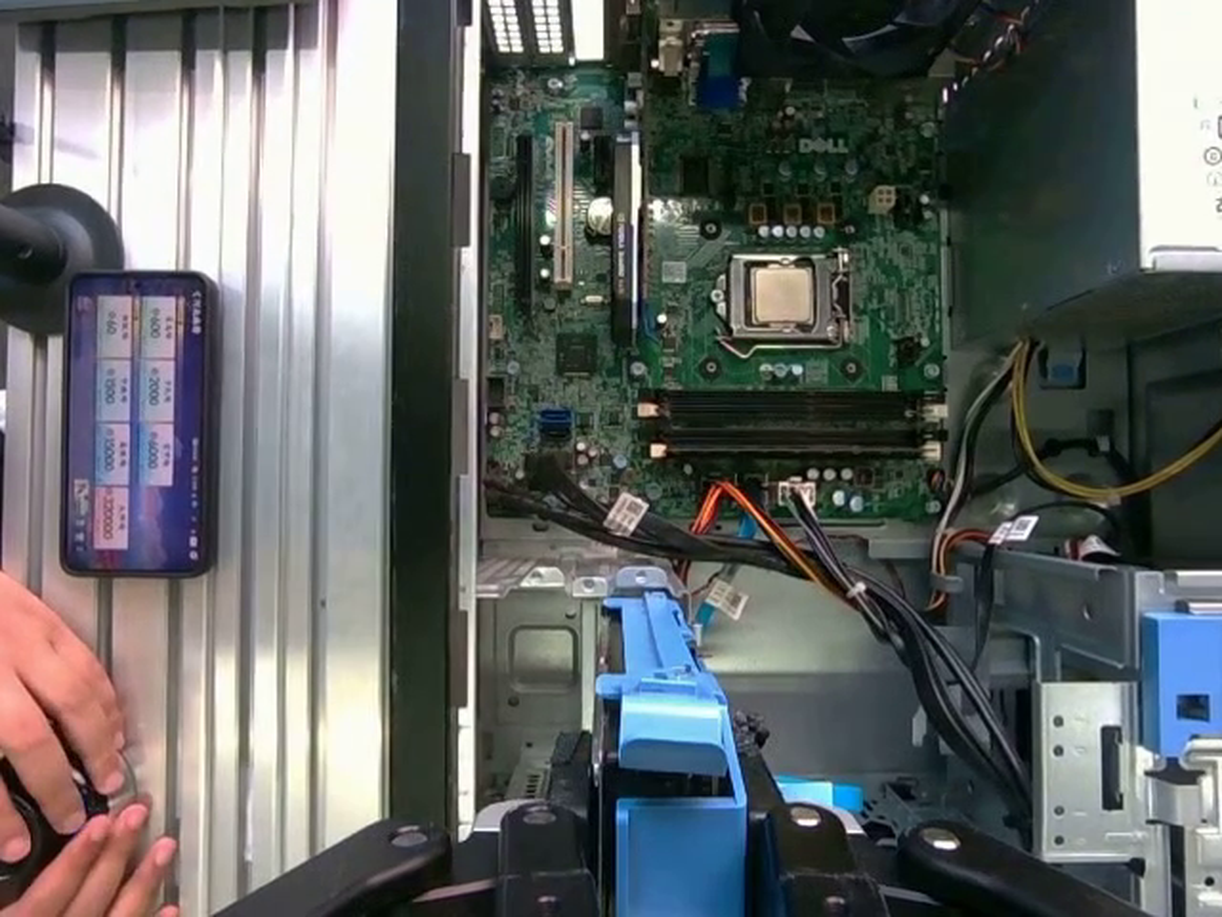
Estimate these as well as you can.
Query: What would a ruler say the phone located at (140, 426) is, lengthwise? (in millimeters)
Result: 165 mm.
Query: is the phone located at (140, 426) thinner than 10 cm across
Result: Yes.
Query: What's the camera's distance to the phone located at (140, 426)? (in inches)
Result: 16.0 in.
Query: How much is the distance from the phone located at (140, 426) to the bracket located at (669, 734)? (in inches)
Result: 15.7 in.
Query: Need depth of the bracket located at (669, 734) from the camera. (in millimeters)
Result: 114 mm.
